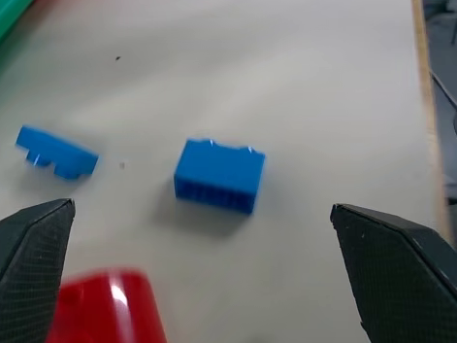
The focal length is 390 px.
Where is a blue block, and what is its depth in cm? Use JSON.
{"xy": [217, 175], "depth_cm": 15.0}
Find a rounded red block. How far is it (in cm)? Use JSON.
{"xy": [105, 340], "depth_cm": 11.2}
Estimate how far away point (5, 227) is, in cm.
7.5
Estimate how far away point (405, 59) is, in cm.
19.6
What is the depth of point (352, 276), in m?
0.092
